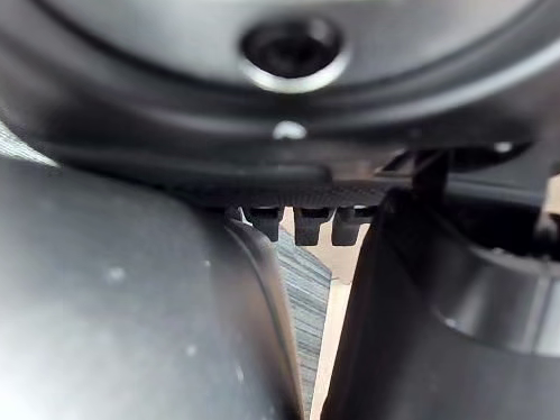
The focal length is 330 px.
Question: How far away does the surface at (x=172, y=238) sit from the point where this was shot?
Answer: 2.4 inches

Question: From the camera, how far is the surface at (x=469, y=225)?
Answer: 2.2 inches

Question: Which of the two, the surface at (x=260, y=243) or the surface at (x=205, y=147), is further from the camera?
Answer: the surface at (x=260, y=243)

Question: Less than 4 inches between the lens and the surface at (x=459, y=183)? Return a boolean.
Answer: true

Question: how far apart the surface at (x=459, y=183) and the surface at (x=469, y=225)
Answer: 0.3 inches

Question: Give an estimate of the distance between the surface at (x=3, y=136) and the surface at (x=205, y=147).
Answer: 21.5 inches

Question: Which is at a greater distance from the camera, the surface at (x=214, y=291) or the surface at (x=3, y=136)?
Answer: the surface at (x=3, y=136)

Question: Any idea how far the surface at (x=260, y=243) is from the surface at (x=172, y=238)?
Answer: 1.2 inches

